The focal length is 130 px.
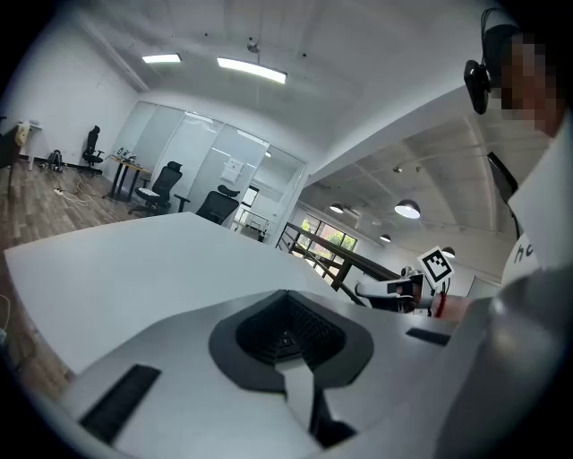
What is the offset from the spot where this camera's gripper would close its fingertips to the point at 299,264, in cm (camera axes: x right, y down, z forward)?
(8.9, 21.0, 83.0)

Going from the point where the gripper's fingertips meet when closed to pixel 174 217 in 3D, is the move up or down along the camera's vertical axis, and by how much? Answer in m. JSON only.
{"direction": "up", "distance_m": 0.105}

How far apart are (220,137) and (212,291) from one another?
10.505ft

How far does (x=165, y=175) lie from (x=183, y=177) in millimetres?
435

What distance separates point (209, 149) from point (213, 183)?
76.6 cm

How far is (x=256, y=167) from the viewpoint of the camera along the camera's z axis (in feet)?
8.72

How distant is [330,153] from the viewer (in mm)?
2258

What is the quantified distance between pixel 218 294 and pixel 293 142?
318.0 centimetres

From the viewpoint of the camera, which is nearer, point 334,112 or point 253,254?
point 253,254

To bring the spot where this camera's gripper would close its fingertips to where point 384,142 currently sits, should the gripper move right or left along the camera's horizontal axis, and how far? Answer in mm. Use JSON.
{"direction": "right", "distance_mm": 1012}

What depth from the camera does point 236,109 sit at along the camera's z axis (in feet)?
7.91

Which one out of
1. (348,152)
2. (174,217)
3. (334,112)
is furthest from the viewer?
(334,112)

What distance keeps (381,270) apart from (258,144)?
3.00m

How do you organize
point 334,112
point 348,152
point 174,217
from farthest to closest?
point 334,112, point 348,152, point 174,217

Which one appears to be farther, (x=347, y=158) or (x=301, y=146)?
(x=301, y=146)

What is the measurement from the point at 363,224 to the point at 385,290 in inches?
211.36

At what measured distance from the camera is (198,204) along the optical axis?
2.54 metres

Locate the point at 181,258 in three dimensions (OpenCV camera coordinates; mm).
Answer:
(-327, 100, 359)

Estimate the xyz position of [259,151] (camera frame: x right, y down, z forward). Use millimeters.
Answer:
(-559, -1578, 2625)

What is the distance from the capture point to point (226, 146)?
8.164 ft

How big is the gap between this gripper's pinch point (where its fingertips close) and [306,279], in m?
0.65

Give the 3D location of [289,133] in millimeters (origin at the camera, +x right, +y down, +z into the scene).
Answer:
(85, -2088, 2679)

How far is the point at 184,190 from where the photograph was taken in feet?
8.06

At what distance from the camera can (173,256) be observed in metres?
0.34

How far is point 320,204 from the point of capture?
212.82 inches

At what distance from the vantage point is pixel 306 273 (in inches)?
31.12

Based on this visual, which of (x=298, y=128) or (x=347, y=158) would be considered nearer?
(x=347, y=158)
